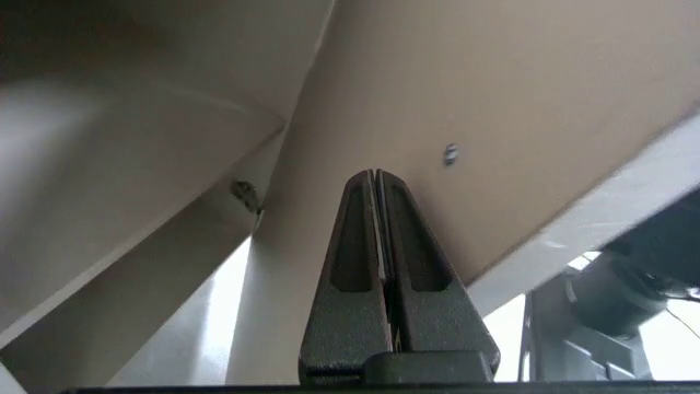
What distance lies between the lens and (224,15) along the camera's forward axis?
1.309ft

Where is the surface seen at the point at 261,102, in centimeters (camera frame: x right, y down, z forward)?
(-10.7, -12.4, 45.3)

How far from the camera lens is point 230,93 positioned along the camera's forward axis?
444 millimetres

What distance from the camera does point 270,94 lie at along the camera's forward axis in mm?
444

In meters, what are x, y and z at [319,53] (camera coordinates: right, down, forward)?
(-0.030, -0.164, 0.399)

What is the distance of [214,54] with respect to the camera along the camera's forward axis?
0.43m

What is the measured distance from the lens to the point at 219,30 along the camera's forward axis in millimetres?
410

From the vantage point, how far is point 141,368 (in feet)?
1.82

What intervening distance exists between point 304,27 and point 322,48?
27 millimetres

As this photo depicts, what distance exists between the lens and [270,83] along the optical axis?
43.5 cm

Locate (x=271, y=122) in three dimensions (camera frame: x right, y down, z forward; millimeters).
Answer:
(-93, -98, 448)

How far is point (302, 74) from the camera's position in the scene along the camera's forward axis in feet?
1.37

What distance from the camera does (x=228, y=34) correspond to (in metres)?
0.41
